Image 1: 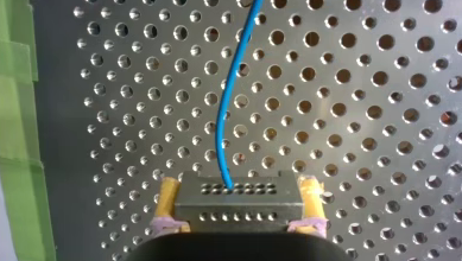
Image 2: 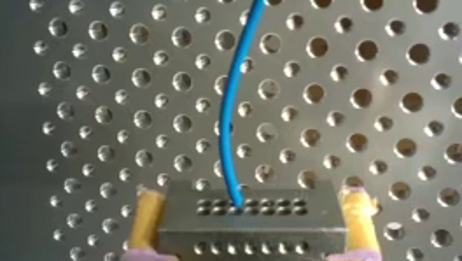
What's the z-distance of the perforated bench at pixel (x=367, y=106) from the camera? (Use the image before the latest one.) 20.7 cm
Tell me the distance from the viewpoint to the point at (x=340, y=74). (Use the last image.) 21.9 cm
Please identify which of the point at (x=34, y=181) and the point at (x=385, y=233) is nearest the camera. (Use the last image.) The point at (x=385, y=233)
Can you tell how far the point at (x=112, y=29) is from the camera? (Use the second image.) 23.6 cm
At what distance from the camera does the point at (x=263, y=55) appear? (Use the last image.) 22.1 cm
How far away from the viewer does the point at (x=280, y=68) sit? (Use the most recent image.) 22.2 cm
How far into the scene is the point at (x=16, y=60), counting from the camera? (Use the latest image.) 25.3 cm
